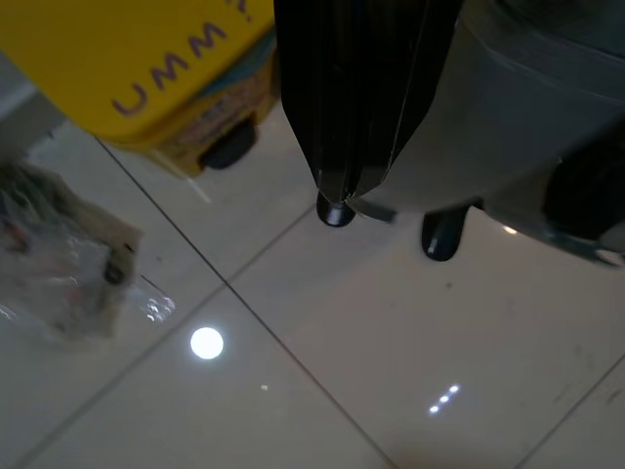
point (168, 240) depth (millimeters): 578
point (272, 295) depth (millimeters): 609
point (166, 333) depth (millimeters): 575
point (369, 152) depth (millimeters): 80
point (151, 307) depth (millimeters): 571
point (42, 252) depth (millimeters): 506
